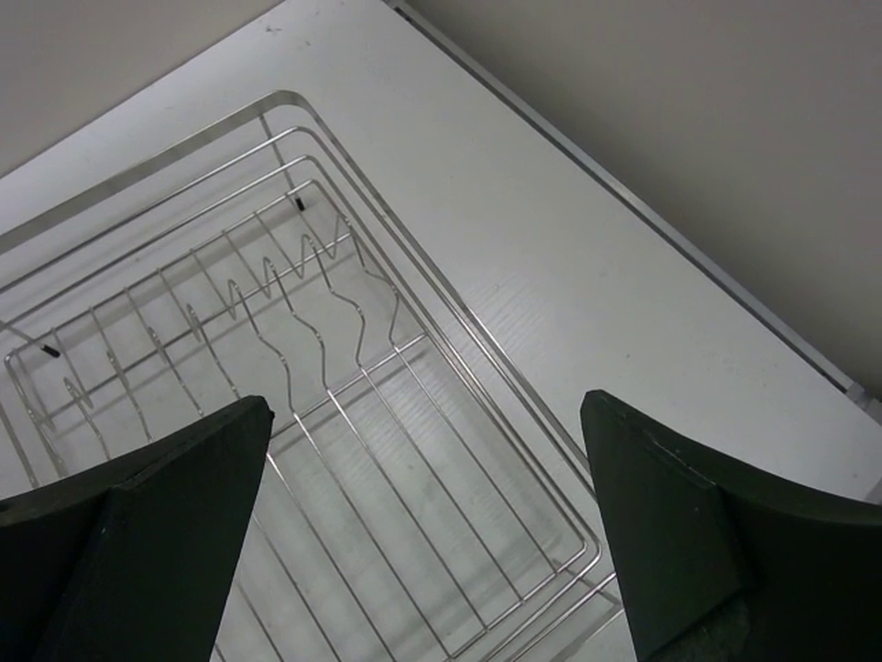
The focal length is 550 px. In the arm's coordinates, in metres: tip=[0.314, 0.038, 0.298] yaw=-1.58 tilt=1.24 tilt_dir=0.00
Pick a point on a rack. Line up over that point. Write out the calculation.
Rack: at (427, 523)
Going straight down, the gripper lands at: (444, 492)
Offset right in the image ≈ -0.012 m
Offset up in the image ≈ -0.021 m
Image right, in the arm's axes = (cos(yaw), sin(yaw)) = (cos(-1.58), sin(-1.58)) = (-0.009, -1.000)
Image up, in the arm's axes = (-sin(yaw), cos(yaw)) = (1.000, -0.009)
Move = offset right × image right + offset up × image up = -0.012 × (-0.009, -1.000) + (-0.021) × (1.000, -0.009) = (-0.021, 0.012) m
New position = tip + move = (0.314, 0.038) + (-0.021, 0.012) = (0.293, 0.050) m
Length of the move = √((-0.021)² + 0.012²) = 0.024 m
Lined up before moving (within 0.02 m)? 0.024 ≥ 0.02, so no
